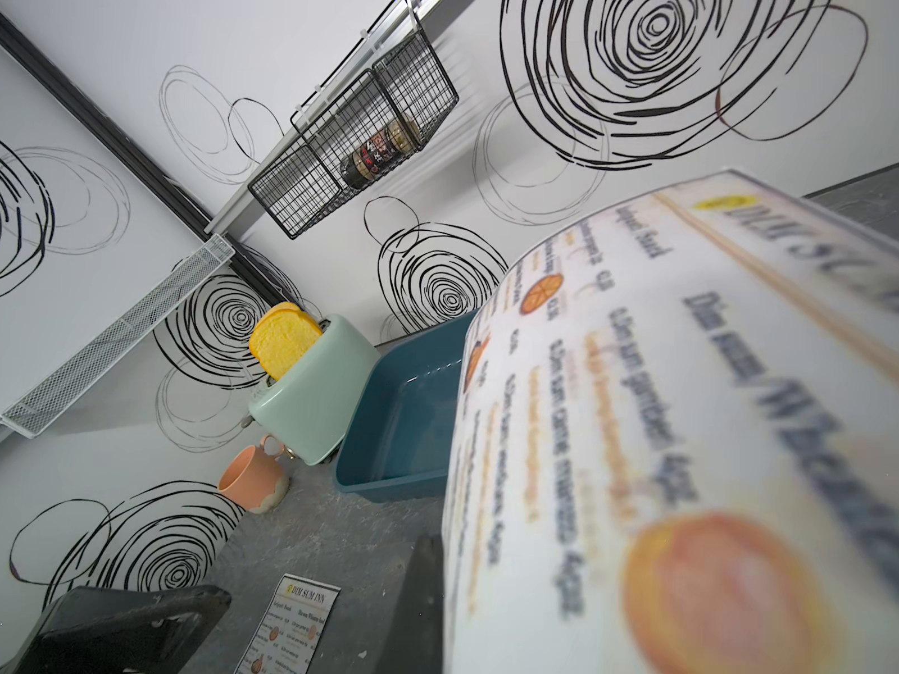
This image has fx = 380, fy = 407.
Compared with the jaws, the curled menu is off to the right.
Relative to the camera, the curled menu sits at a depth of 0.053 m.
